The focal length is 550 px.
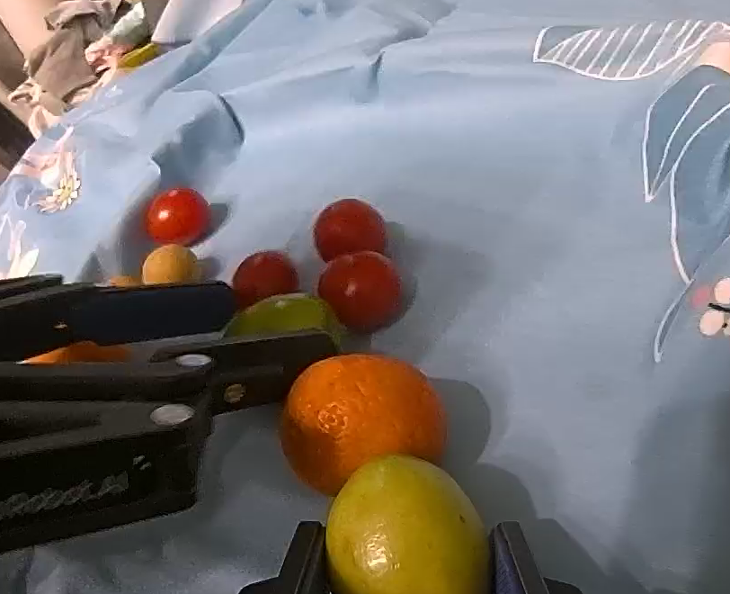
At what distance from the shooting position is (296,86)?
0.301m

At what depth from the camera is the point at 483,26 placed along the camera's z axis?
0.321m

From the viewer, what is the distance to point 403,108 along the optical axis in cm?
27.9

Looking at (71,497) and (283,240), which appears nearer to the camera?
(71,497)

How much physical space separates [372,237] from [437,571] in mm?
131

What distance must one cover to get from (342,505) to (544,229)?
0.429 feet

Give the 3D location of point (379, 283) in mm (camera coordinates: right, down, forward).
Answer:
(5, -4, 181)

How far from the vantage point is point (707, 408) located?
0.111 m

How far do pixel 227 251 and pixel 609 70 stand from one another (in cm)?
19.8

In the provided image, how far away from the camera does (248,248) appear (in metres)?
0.250

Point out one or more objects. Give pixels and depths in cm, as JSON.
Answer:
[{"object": "orange", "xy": [363, 421], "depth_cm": 12.4}, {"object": "yellow-green fruit", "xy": [408, 561], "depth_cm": 9.0}]

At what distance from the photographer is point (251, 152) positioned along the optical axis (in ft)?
1.030

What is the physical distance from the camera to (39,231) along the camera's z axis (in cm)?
35.5

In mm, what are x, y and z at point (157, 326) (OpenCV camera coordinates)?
(-69, 8, 175)

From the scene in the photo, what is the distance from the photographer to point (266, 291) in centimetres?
19.7

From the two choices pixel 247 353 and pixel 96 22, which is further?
pixel 96 22

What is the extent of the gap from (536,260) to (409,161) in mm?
91

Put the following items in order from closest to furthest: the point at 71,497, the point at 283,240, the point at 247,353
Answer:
the point at 71,497 → the point at 247,353 → the point at 283,240
